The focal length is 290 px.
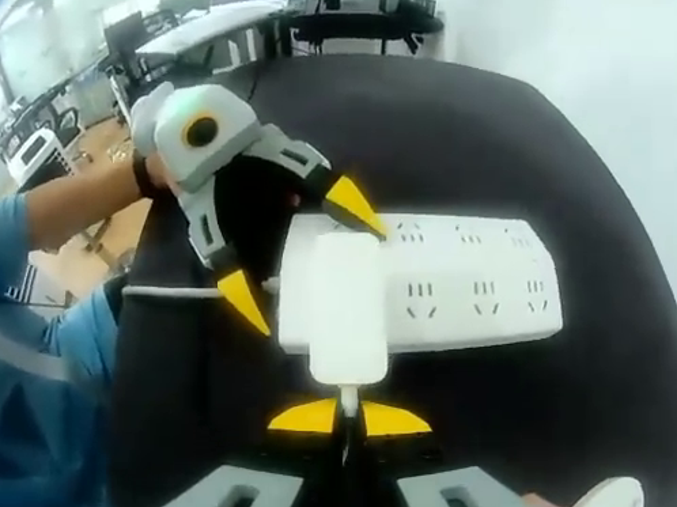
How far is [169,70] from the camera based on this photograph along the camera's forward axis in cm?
139.7

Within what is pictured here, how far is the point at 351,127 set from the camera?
1.075ft

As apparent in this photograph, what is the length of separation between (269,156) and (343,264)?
0.394 feet

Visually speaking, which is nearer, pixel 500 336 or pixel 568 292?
pixel 500 336

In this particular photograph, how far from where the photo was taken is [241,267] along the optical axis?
0.602 ft

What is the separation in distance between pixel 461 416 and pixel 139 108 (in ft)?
1.023

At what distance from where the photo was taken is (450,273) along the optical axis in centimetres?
17.6

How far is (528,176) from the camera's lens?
28.8 centimetres

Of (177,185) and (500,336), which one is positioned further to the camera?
(177,185)

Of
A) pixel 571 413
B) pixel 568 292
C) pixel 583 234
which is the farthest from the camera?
pixel 583 234

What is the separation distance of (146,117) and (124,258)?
4.566 feet

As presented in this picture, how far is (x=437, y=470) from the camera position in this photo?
0.053 m

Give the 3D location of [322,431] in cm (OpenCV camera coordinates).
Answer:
(-0.5, 5.5, 7.6)

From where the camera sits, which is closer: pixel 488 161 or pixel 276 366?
pixel 276 366

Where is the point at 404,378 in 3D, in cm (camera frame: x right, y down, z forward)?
(4.3, 8.2, 17.2)

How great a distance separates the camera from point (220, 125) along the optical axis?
0.556 feet

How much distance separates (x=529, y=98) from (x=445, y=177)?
411 millimetres

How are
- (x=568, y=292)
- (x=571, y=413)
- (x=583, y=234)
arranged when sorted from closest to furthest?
(x=571, y=413) → (x=568, y=292) → (x=583, y=234)

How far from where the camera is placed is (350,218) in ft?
0.632

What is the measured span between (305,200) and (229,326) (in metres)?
0.115

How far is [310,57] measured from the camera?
494 millimetres

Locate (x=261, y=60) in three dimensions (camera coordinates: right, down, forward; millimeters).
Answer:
(-169, -419, 504)

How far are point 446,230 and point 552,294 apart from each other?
0.096 meters
